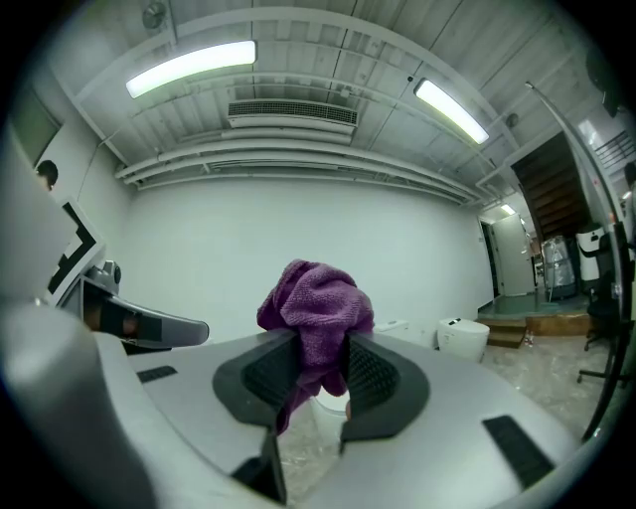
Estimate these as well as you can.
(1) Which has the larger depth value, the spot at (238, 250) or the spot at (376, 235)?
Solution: the spot at (376, 235)
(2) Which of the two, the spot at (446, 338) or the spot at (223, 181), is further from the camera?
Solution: the spot at (223, 181)
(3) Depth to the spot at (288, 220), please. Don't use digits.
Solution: one hundred seventy-three centimetres
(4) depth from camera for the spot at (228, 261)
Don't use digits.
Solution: one hundred fifty centimetres
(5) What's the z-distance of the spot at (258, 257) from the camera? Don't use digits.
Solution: one hundred fifty-seven centimetres
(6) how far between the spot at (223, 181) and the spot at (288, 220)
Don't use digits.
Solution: one hundred ten centimetres
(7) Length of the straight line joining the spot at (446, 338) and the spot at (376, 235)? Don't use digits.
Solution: one hundred sixty-three centimetres
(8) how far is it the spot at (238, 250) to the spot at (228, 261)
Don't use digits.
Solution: seventeen centimetres
